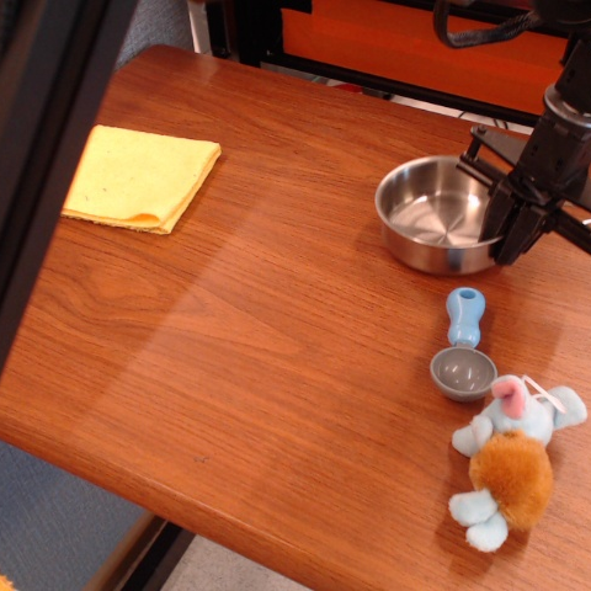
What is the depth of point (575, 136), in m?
0.404
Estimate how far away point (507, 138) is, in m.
0.451
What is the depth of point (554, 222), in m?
0.444
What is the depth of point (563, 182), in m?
0.427
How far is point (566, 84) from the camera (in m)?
0.395
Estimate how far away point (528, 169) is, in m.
0.432
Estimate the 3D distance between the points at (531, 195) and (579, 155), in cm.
4.3
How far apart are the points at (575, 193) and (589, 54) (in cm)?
8.1
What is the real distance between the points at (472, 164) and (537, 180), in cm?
4.9
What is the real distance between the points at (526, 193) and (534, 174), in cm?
2.0
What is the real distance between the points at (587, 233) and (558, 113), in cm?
7.8
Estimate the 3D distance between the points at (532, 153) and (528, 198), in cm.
3.3
